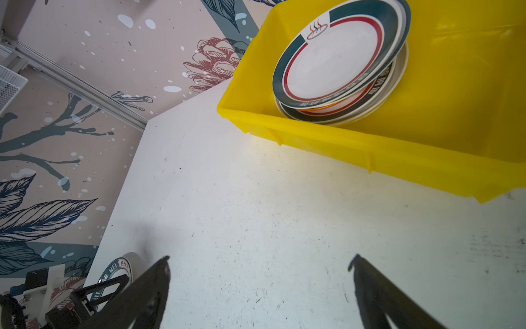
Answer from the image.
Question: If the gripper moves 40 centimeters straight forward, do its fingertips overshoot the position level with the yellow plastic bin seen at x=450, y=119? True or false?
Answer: true

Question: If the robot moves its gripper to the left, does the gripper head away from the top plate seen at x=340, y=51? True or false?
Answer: true

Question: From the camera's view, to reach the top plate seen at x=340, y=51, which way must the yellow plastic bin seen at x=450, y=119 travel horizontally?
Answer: left

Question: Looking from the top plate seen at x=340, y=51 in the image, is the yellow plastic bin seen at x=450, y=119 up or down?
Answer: down

